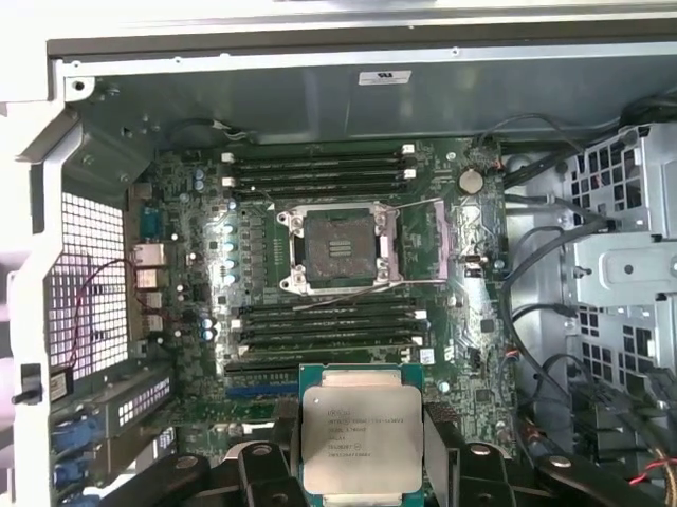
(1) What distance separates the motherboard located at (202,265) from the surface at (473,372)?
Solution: Close to 24.7 cm.
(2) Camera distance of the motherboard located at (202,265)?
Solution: Roughly 35.3 cm.
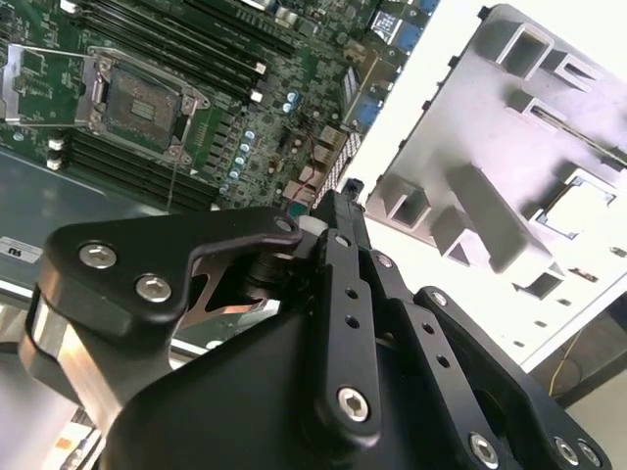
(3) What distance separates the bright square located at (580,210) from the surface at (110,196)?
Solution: Close to 44.9 cm.
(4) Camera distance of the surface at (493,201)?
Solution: Roughly 30.7 cm.
